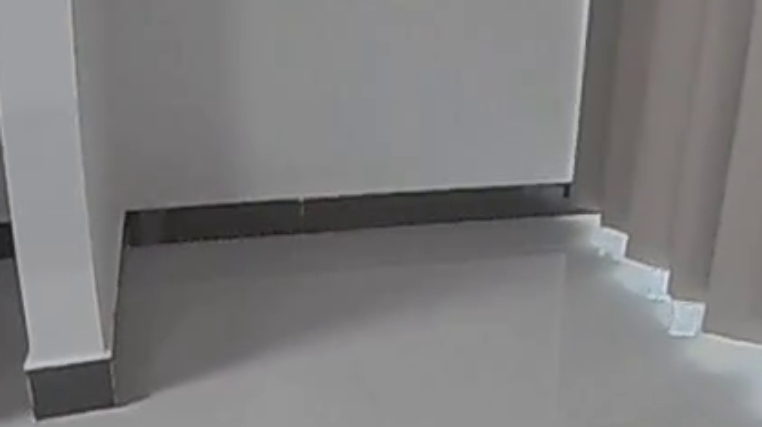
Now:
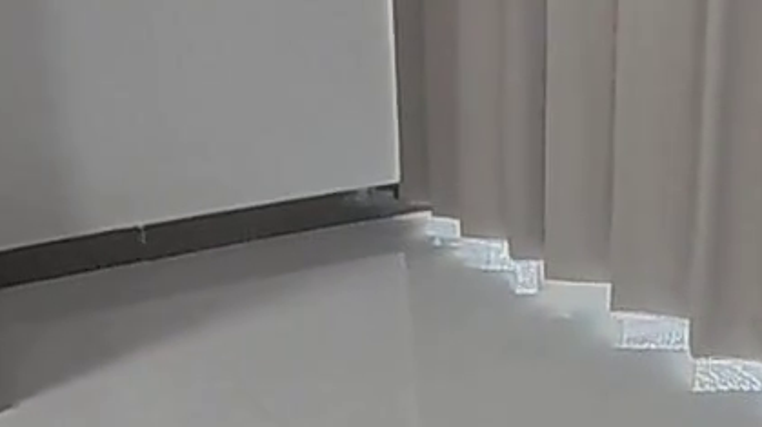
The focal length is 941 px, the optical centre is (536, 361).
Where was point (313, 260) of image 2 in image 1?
[471, 258]
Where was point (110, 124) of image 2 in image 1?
[281, 94]
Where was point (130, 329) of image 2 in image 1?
[275, 319]
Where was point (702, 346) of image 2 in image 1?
out of view
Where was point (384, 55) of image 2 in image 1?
[573, 51]
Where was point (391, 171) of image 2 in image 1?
[565, 169]
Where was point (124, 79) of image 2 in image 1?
[301, 49]
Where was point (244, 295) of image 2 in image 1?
[396, 294]
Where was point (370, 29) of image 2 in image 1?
[561, 23]
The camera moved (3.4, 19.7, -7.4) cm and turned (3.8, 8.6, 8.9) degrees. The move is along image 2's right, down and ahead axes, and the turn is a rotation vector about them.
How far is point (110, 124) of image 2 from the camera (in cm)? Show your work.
Match in image 1: (281, 94)
Lens distortion: too large to triangulate
Depth by eye ≈ 203.7 cm
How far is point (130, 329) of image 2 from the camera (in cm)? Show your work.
Match in image 1: (275, 319)
Lens distortion: too large to triangulate
Depth by eye ≈ 179.1 cm
